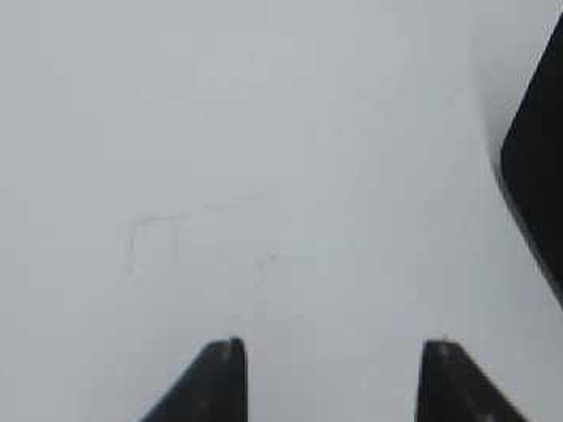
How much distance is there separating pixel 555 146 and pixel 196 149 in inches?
8.79

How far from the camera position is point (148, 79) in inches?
21.65

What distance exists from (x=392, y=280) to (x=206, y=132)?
169mm

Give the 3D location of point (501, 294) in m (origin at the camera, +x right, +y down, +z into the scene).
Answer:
(0.116, 0.044, 0.401)

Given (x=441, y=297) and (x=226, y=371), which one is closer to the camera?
(x=226, y=371)

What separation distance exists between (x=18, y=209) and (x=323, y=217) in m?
0.18

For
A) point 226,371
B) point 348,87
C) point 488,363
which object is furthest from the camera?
point 348,87

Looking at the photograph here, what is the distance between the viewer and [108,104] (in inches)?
21.02

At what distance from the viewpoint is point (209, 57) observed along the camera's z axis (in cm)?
56.3

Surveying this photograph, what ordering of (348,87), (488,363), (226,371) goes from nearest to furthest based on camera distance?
1. (226,371)
2. (488,363)
3. (348,87)

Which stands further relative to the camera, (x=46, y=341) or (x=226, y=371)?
(x=46, y=341)

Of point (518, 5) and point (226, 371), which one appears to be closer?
point (226, 371)

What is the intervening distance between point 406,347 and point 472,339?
0.110 feet

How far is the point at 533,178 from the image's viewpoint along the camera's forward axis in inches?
16.26

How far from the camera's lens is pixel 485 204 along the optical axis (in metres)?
0.44

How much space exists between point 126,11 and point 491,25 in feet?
0.93

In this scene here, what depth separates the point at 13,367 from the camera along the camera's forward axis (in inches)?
15.63

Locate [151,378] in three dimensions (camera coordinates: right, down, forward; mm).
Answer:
(-64, 82, 386)

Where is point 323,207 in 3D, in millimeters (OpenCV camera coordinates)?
(25, -2, 452)

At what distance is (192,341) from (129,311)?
0.04 metres

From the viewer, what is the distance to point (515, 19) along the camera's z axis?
0.56 meters

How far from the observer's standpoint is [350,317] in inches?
15.73

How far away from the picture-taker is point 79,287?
42.8cm
